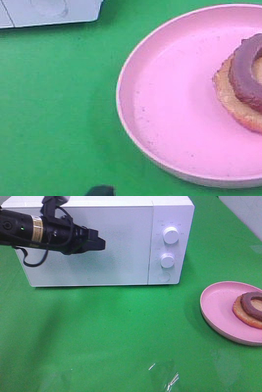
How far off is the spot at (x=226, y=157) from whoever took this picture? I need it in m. 0.416 m
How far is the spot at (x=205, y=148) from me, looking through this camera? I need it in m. 0.425 m
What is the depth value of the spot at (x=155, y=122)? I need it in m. 0.452 m
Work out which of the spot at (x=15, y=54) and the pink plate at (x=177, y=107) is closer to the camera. the pink plate at (x=177, y=107)
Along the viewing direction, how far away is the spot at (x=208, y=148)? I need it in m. 0.425 m
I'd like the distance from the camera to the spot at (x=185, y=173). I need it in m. 0.389 m
